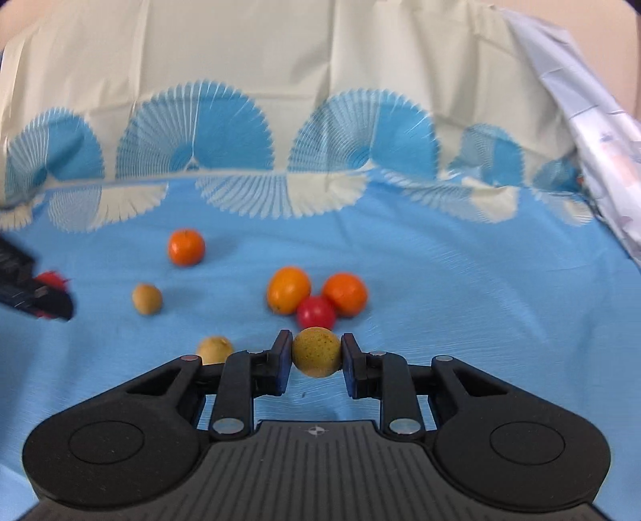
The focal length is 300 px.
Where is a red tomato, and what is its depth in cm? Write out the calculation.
Location: (315, 311)
Opposite edges: (297, 312), (335, 313)
Apparent span = sqrt((335 - 297)**2 + (313 - 312)**2) = 38 px
Actual span ~ 2.9 cm
Distance = focal length * actual span / apparent span = 300 * 2.9 / 38 = 22.9 cm
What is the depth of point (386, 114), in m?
0.439
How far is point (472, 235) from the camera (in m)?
0.352
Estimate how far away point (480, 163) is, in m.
0.502
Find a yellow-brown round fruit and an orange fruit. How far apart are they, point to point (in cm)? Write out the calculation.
Yellow-brown round fruit: pixel (317, 346), depth ~ 11.9 cm
Orange fruit: pixel (290, 284), depth ~ 23.2 cm
Offset across the image ~ 2.9 cm
Depth offset = 23.2 - 11.9 = 11.3 cm
Total distance = sqrt(offset across the image**2 + depth offset**2) = sqrt(2.9**2 + 11.3**2) = 11.7 cm
